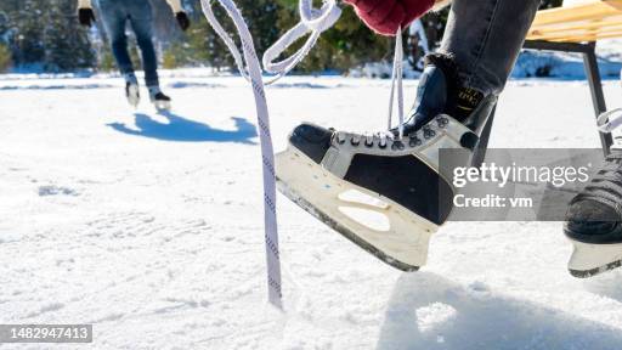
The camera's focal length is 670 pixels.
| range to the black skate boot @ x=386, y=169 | 94.9 centimetres. |
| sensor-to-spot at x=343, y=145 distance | 95.2 centimetres. |
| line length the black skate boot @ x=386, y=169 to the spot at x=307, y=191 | 11.6 centimetres. |
